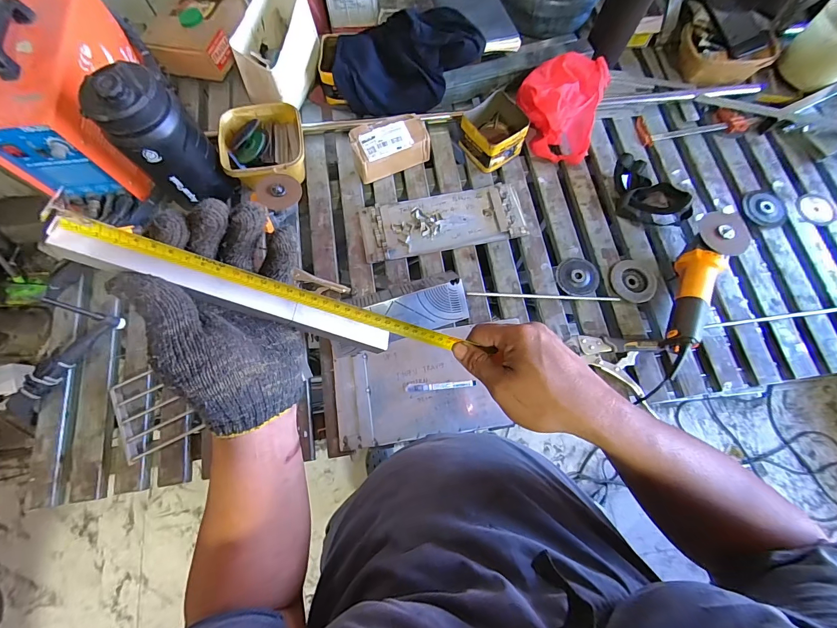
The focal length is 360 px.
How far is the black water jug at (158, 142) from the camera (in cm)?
68.4
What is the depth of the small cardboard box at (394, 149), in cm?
83.3
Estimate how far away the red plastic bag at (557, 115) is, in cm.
81.6
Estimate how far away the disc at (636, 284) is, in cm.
76.1
